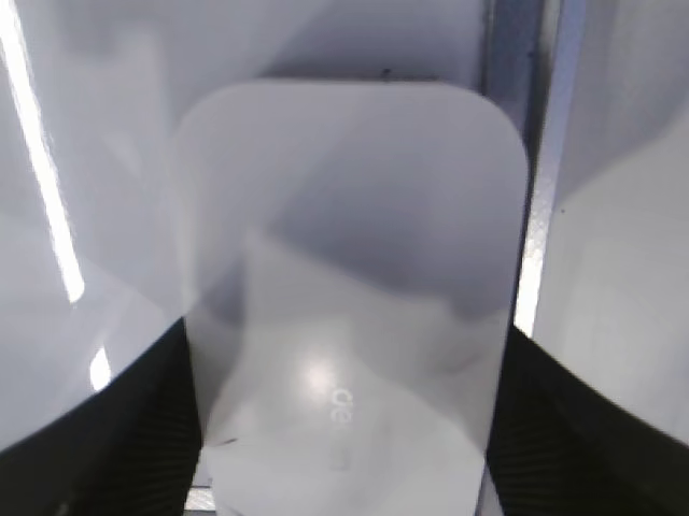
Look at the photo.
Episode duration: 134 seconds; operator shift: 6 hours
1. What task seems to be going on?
Gripping or picking up an object
2. What distance is the spot at x=350, y=291 from the camera at?
3.9 inches.
3. farther from camera: pixel x=184, y=373 or pixel x=62, y=224?
Pixel x=62, y=224.
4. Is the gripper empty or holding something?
It seems to be holding a pale, rounded object.
5. Estimate how far from the lens pixel x=557, y=86 is.
4.6 inches.
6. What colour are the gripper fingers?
The gripper fingers are black.
7. Camera-to-pixel x=86, y=370 range?
6.1 inches.
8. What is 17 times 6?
102
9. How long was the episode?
The episode lasted 134 seconds.
